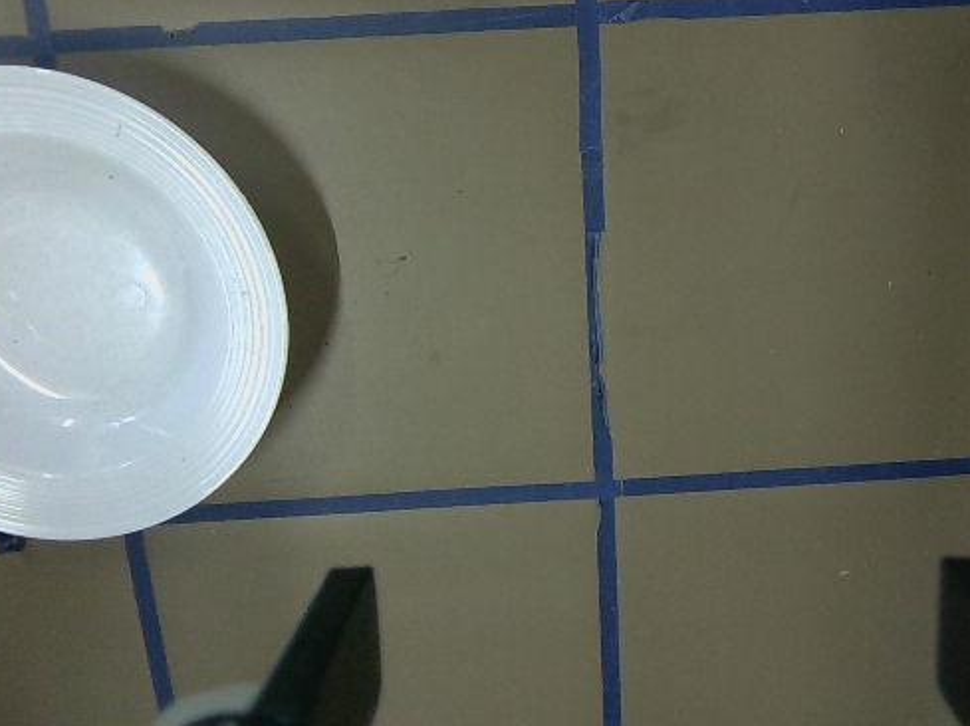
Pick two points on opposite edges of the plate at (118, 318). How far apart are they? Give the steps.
Real size ~ 20.9 cm
Edge pixels: (116, 92), (116, 534)
Size in the image = 534 - 92 = 442 px
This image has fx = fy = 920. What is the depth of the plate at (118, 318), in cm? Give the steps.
Distance = focal length * real size / size in the image = 920 * 20.9 / 442 = 43.5 cm
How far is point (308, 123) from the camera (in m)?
0.427
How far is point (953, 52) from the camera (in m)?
0.429
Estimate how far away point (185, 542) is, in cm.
47.9
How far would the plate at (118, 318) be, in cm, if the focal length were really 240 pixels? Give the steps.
Distance = focal length * real size / size in the image = 240 * 20.9 / 442 = 11.3 cm
